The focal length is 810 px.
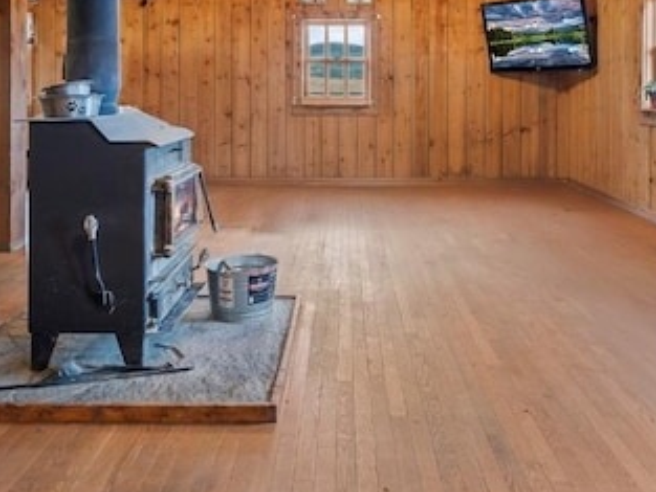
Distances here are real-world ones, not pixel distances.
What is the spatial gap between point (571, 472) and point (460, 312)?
162 centimetres

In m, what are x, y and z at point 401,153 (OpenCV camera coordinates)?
(0.86, -1.10, 9.52)

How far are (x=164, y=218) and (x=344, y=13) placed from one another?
687cm

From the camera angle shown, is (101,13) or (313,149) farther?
(313,149)

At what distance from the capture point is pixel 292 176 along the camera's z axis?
31.2ft

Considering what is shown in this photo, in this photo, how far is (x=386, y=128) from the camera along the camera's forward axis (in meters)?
9.46

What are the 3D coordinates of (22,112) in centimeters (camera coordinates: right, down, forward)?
(-206, -90, 533)

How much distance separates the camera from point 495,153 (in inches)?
375

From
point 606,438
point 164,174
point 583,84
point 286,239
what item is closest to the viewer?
point 606,438

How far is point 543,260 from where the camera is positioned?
508 centimetres

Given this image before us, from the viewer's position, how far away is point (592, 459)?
2341 mm

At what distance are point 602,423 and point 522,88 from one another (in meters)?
7.33

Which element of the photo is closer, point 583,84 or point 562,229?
point 562,229

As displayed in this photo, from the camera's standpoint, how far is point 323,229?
625 centimetres

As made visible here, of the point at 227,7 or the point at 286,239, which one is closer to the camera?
the point at 286,239

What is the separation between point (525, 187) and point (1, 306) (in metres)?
6.39

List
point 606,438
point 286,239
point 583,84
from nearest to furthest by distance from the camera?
point 606,438, point 286,239, point 583,84

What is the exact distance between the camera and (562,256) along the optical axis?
5209 mm

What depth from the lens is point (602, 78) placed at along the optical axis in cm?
801

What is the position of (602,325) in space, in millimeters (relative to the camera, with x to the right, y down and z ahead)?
(1212, 345, 3651)

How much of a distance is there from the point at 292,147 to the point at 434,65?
193 cm

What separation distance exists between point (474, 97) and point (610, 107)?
1924 millimetres

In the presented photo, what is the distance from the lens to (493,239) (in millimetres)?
5796
